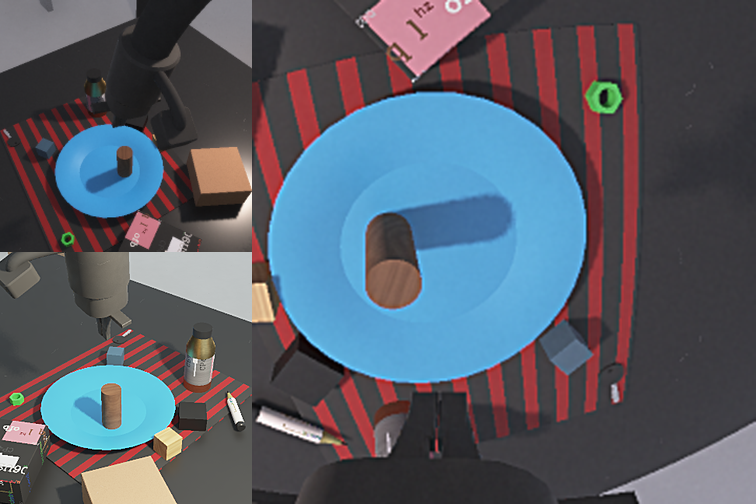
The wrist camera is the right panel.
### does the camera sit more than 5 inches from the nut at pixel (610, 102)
Yep

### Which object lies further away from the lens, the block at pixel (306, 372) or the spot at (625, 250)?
The spot at (625, 250) sits farther back.

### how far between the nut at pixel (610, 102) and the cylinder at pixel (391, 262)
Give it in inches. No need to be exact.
Close to 7 inches.

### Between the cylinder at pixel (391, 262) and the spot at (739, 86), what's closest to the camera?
Should be the cylinder at pixel (391, 262).

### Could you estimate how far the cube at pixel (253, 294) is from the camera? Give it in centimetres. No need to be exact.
Its depth is about 25 centimetres.

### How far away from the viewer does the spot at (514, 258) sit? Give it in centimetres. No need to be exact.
Approximately 31 centimetres.

